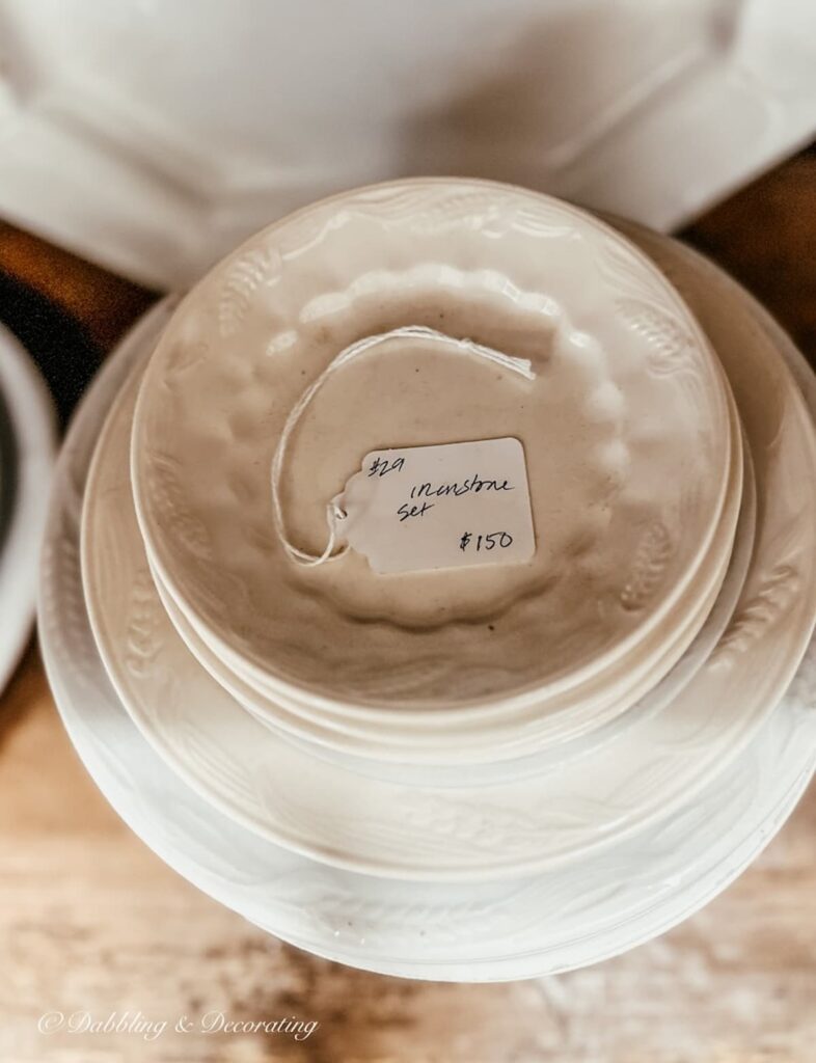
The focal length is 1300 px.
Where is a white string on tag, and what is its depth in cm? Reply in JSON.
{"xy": [313, 391], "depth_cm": 33.6}
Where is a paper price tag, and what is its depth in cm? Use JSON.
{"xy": [439, 506], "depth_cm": 32.0}
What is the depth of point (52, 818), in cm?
36.7
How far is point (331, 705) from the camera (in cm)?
28.3
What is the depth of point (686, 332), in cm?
31.1
